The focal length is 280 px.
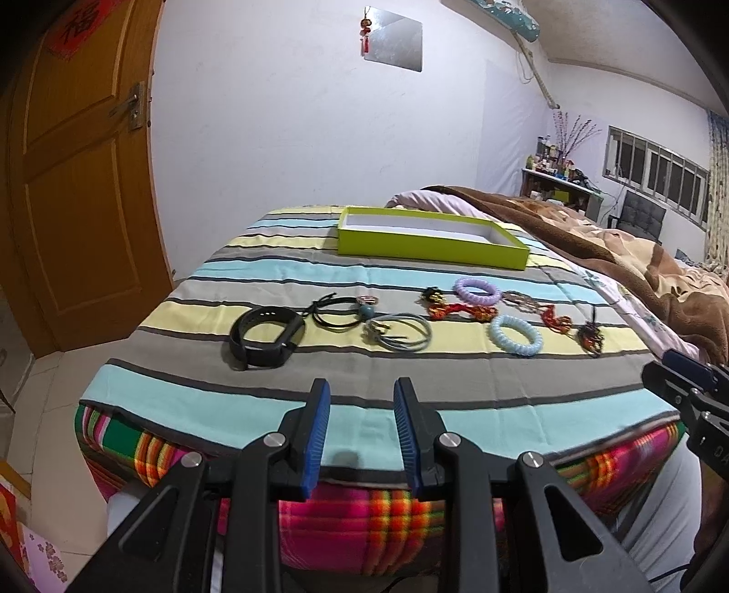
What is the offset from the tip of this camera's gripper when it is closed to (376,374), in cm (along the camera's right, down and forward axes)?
(1.1, 0.7, 5.8)

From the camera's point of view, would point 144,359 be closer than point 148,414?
No

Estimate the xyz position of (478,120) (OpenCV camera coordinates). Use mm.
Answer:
(841, -1378, 1518)

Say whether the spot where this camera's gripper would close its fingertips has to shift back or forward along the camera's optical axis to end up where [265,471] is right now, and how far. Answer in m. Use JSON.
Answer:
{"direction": "back", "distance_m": 0.067}

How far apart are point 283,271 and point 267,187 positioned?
1117 mm

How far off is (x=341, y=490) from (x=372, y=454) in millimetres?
26

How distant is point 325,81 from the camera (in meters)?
1.023

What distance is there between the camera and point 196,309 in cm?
24.0

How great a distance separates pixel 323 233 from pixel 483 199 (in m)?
0.642

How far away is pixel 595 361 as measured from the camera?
198 mm

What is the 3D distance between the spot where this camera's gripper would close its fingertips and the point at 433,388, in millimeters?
70

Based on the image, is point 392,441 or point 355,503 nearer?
point 355,503

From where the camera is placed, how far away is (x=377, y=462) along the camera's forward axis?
0.431ft

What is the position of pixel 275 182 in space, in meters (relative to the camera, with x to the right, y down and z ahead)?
(-0.412, -0.636, 1.214)

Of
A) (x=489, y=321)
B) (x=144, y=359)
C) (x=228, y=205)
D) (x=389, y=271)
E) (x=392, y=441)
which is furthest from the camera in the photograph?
(x=228, y=205)

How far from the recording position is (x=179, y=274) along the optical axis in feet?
3.923

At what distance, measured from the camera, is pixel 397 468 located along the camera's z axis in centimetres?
12.8

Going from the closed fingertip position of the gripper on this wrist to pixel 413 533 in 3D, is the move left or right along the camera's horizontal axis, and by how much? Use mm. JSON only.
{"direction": "right", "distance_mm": 27}

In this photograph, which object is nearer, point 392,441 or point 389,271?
point 392,441

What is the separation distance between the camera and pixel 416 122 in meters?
1.350

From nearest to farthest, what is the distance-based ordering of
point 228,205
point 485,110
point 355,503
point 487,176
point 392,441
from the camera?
1. point 355,503
2. point 392,441
3. point 228,205
4. point 485,110
5. point 487,176

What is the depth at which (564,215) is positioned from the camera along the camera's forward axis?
110.1cm

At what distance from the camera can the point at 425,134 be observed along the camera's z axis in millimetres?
1419

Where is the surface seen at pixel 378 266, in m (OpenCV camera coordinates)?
(0.022, -0.057, 0.334)

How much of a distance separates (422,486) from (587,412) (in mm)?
178

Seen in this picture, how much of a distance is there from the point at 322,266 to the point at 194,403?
22.0 cm

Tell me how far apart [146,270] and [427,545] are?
3.761 feet
